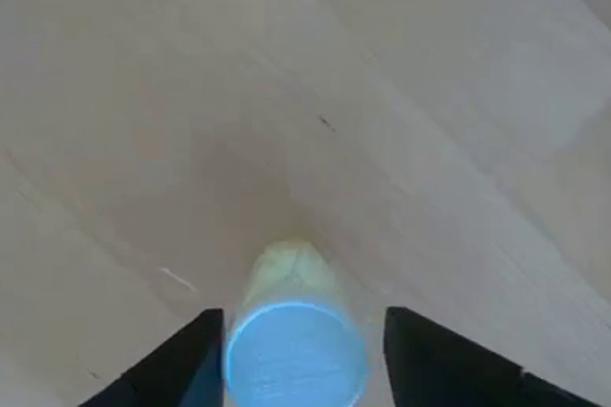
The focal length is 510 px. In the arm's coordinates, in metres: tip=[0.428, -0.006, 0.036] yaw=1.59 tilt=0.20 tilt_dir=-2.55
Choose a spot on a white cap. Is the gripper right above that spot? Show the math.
White cap: at (295, 362)
Going straight down, the gripper lands at: (313, 329)
Error right in the image ≈ -0.003 m
Error up in the image ≈ 0.002 m
Image right, in the arm's axes = (cos(yaw), sin(yaw)) = (cos(1.59), sin(1.59)) = (-0.019, 1.000)
Image up, in the arm's axes = (-sin(yaw), cos(yaw)) = (-1.000, -0.019)
Move = error right * image right + error up * image up = -0.003 * (-0.019, 1.000) + 0.002 * (-1.000, -0.019) = (-0.002, -0.003) m
Goal = tip + move = (0.428, -0.006) + (-0.002, -0.003) = (0.426, -0.009) m
Length of the move = sqrt((-0.002)^2 + (-0.003)^2) = 0.004 m
Lined up (within 0.02 m)? 0.004 < 0.02, so yes
